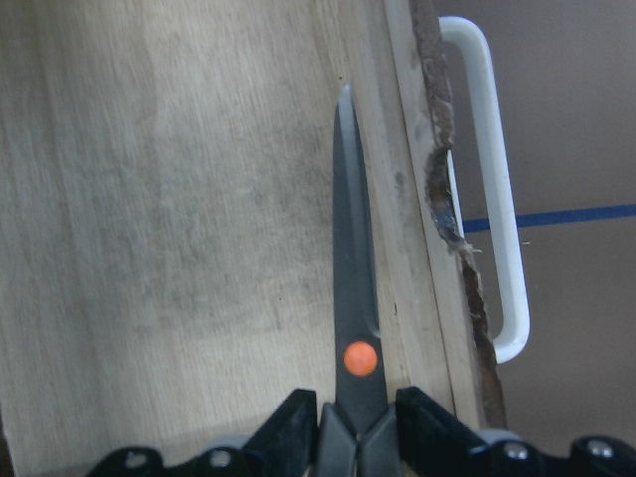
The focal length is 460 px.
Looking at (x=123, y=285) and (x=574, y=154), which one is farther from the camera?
(x=574, y=154)

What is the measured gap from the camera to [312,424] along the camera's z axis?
14.1 centimetres

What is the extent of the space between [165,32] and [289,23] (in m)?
0.063

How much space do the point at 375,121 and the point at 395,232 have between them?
55mm

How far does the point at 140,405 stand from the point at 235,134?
149 mm

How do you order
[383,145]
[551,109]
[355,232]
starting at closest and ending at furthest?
[355,232] → [383,145] → [551,109]

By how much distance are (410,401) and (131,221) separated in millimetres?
164

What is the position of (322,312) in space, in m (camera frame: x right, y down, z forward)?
(0.002, 0.039, 0.249)

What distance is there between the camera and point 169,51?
0.231m

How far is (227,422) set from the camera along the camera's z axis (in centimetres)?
24.5

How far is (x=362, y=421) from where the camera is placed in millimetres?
141

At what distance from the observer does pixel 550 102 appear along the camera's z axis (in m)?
0.358

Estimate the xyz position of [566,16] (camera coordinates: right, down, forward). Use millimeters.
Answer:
(191, -173, 353)

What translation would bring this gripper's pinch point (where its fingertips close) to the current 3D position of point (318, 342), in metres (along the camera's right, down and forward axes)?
(-0.013, -0.003, 0.089)

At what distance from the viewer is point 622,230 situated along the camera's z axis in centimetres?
36.5

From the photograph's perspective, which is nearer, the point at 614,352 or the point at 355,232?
the point at 355,232

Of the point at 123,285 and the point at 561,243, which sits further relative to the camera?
the point at 561,243

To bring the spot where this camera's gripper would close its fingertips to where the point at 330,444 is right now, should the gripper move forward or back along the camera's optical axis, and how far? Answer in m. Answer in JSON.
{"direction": "back", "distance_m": 0.027}

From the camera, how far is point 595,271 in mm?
367

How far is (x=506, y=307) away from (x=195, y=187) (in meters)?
0.170

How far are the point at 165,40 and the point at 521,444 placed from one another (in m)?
0.229

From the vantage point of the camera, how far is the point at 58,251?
0.229 m

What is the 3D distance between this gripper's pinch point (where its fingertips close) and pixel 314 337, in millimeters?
89

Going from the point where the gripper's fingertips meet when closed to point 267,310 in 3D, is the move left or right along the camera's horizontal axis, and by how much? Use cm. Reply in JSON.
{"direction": "left", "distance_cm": 3.9}

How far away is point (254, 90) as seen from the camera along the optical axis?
238 millimetres

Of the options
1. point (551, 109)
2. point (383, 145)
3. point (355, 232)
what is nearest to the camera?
point (355, 232)

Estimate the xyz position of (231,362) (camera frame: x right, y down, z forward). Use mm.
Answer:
(-46, 64, 243)
